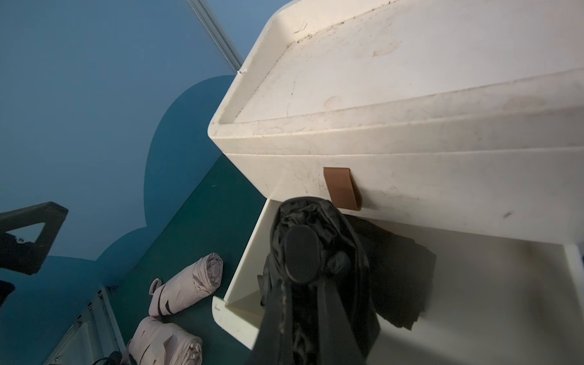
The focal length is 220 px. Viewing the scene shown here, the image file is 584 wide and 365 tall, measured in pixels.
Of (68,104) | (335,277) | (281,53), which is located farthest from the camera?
(68,104)

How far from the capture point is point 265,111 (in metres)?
0.206

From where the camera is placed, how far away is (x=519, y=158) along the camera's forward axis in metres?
0.095

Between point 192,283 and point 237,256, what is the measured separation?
0.088m

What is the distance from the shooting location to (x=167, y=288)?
0.430 m

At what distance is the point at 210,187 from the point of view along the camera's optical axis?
0.660 metres

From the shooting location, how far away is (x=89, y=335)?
0.523 metres

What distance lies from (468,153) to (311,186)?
111 millimetres

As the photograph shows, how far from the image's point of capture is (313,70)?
0.683ft

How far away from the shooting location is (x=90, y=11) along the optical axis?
1.614 feet

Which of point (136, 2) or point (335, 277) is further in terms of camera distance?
point (136, 2)

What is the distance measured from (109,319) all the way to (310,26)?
27.59 inches

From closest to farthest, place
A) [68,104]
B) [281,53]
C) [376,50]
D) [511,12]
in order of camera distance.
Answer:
[511,12] → [376,50] → [281,53] → [68,104]

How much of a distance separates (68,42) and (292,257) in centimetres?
70.5

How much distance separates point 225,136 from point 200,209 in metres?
0.478

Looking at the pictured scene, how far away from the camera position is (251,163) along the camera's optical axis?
0.203 meters

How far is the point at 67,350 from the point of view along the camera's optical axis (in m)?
0.530

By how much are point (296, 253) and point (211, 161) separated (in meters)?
0.733

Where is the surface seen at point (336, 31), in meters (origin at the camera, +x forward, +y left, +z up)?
(0.241, -0.050, 0.161)

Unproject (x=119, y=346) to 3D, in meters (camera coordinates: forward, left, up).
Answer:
(0.459, 0.346, -0.306)

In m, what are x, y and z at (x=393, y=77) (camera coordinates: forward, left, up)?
(0.144, -0.069, 0.066)

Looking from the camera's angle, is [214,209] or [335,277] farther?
[214,209]
